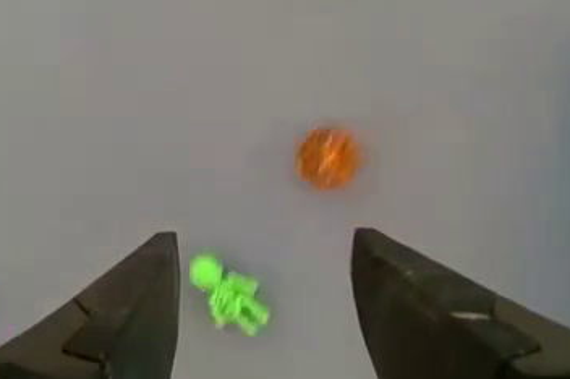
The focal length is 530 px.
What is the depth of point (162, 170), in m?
0.20
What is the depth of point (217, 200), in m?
0.20
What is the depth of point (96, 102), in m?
0.20
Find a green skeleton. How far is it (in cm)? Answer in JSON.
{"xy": [232, 289], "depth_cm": 20.0}
